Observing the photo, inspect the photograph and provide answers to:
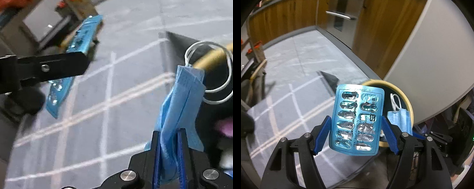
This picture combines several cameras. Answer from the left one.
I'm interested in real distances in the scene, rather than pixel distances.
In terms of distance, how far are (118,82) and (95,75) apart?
9.3 centimetres

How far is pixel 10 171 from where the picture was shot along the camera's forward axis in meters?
0.485

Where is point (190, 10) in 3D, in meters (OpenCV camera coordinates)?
(0.356, -0.431, 0.889)

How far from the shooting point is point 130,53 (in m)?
0.478

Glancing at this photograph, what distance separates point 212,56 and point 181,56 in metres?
0.155

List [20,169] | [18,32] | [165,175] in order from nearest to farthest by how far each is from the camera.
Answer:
1. [165,175]
2. [20,169]
3. [18,32]

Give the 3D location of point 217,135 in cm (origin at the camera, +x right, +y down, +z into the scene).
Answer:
(19.7, 8.4, 35.4)

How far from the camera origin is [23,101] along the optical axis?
534 mm

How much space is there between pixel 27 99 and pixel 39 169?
21.1 centimetres

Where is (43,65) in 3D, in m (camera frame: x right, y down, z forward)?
(-0.052, -0.019, 0.131)

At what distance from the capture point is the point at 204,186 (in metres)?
0.070

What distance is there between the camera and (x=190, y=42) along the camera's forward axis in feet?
1.512

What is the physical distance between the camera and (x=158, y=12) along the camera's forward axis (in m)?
1.043

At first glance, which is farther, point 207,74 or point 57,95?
point 207,74

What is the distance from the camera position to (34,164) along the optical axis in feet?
1.430

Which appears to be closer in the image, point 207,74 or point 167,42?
point 207,74

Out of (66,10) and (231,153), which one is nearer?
(231,153)

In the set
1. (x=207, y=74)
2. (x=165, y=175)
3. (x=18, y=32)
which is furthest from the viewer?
(x=18, y=32)

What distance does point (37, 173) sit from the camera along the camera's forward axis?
41.1 cm

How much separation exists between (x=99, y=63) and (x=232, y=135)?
0.372m

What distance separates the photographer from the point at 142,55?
44.5 cm

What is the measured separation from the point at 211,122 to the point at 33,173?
408mm

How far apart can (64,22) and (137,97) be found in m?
0.833
